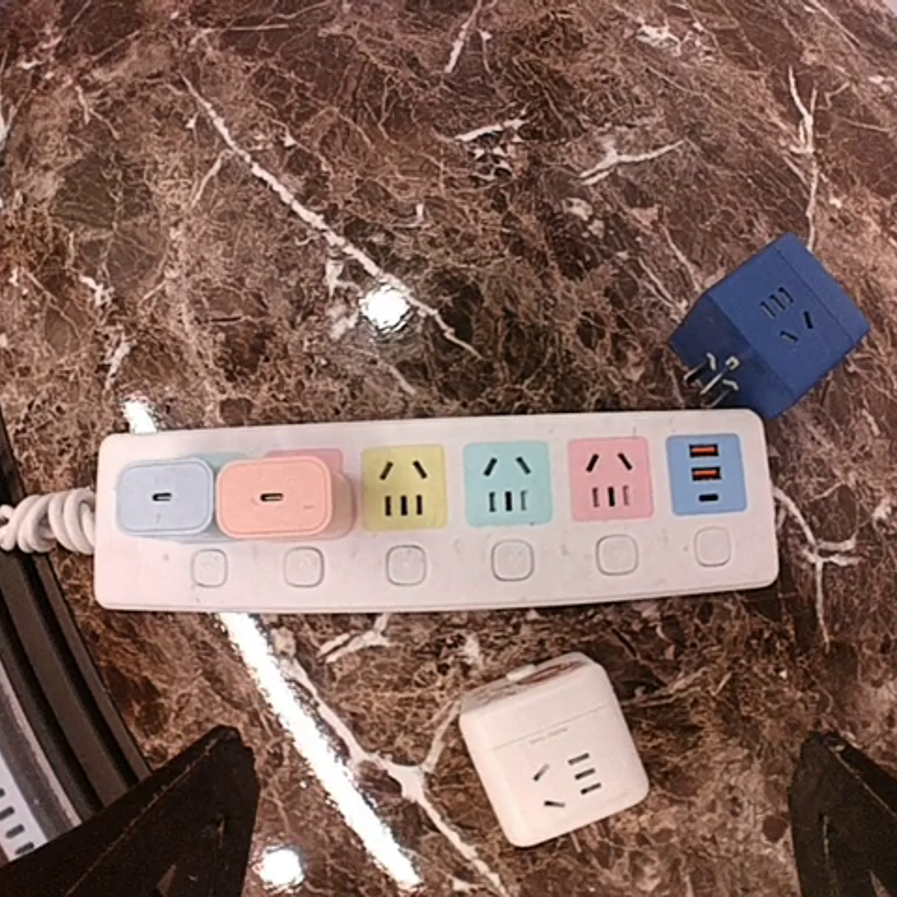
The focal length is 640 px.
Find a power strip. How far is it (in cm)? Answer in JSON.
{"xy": [544, 509], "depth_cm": 25.6}
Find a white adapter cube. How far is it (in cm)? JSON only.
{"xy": [544, 729], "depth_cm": 21.2}
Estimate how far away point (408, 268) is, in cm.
30.6
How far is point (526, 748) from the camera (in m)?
0.210
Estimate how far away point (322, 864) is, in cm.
24.4
